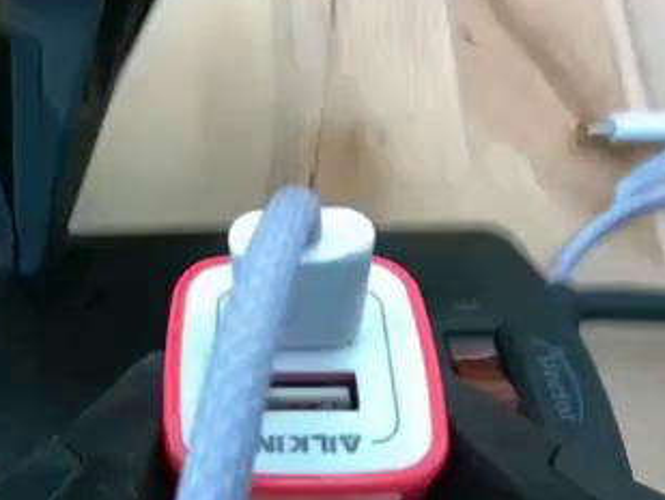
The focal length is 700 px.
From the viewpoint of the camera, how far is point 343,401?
3.40 inches

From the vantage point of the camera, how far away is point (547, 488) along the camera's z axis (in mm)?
68

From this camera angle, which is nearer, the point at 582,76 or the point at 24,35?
the point at 24,35

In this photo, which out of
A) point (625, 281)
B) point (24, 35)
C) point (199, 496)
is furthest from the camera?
point (625, 281)

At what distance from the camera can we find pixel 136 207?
187mm

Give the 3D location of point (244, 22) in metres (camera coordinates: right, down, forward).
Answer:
(-0.027, -0.068, 0.209)

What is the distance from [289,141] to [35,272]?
0.257 ft

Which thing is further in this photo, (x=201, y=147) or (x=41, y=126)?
(x=201, y=147)

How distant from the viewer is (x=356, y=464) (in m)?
0.079

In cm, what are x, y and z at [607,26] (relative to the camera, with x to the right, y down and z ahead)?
(7.8, -6.4, 21.5)

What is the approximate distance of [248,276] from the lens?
79mm

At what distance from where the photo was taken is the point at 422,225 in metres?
0.191

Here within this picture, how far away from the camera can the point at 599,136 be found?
0.665 feet

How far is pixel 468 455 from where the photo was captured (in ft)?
0.260

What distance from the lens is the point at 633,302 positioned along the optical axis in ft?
0.555

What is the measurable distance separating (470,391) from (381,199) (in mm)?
105

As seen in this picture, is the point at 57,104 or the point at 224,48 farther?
the point at 224,48

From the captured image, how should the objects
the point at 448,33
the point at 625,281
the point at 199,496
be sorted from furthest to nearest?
the point at 448,33 → the point at 625,281 → the point at 199,496

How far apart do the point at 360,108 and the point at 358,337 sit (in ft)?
0.400

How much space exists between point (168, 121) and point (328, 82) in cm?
4.7

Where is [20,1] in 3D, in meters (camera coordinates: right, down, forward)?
(-0.059, -0.047, 0.124)
